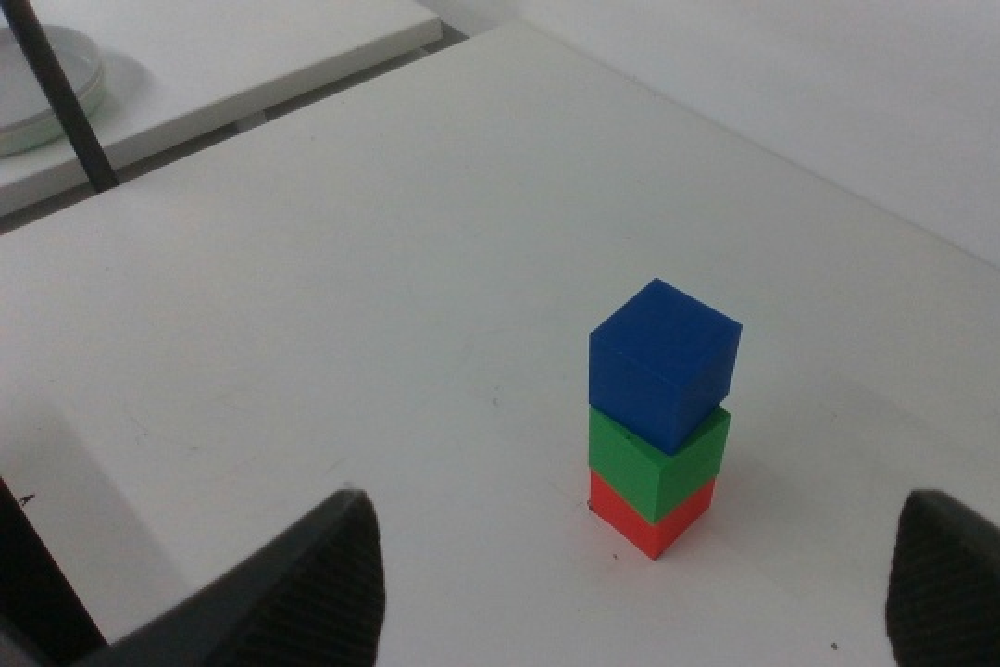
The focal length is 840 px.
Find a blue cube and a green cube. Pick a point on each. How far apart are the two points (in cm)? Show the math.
Blue cube: at (663, 343), depth: about 36.9 cm
Green cube: at (652, 478), depth: about 40.4 cm
Gap across the image: about 6.6 cm
Depth gap = 40.4 - 36.9 = 3.5 cm
Total distance = sqrt(gap across the image^2 + depth gap^2) = sqrt(6.6^2 + 3.5^2) = 7.5 cm
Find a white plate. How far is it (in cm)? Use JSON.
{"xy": [30, 128], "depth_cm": 72.1}
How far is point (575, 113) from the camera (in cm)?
76.3
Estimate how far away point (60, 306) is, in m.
0.586
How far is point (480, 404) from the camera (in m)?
0.531
